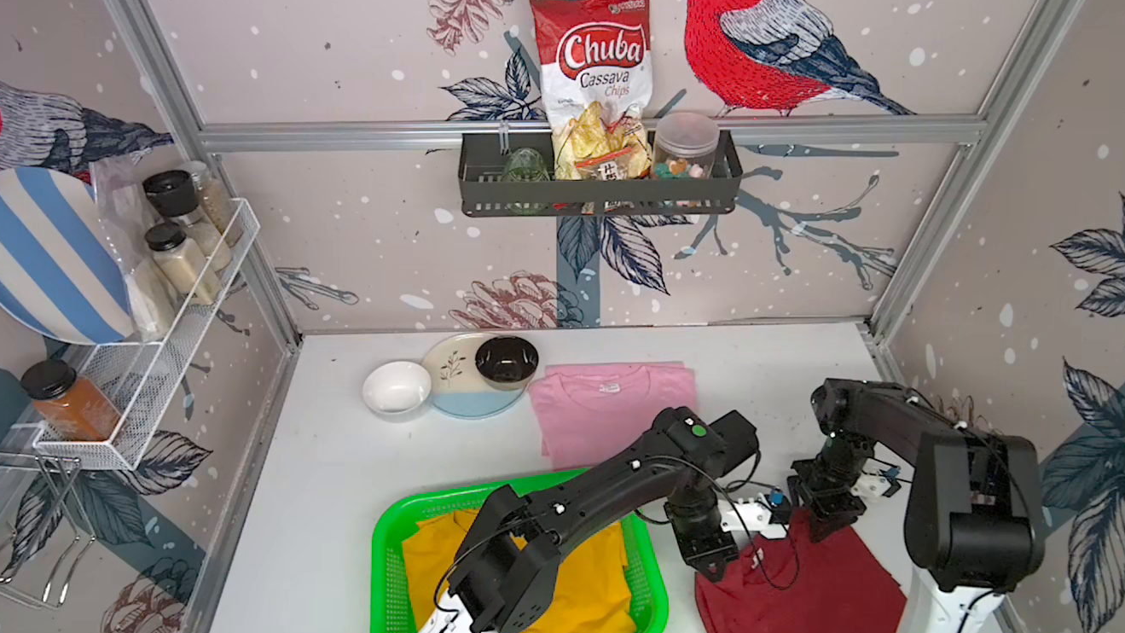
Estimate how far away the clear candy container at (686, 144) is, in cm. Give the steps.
Edges: (686, 111), (686, 178)
Physical size: about 9.1 cm
Apparent size = 178 - 111 = 67 px
Focal length: about 620 px
Distance from the camera = focal length * physical size / apparent size = 620 * 9.1 / 67 = 84.2 cm
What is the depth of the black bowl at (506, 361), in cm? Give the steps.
Edges: (473, 361), (540, 361)
Physical size: about 11.9 cm
Apparent size = 540 - 473 = 67 px
Distance from the camera = focal length * physical size / apparent size = 620 * 11.9 / 67 = 110.1 cm
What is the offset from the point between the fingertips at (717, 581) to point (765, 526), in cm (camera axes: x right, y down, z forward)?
4.4, -8.8, -6.1
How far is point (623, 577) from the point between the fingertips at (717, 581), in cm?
12.9
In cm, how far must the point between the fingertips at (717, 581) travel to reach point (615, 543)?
14.8
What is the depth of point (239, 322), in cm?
110.6
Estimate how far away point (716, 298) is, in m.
1.249
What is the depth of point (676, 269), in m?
1.209
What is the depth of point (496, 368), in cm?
113.2
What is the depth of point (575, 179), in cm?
87.3
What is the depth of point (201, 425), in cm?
99.5
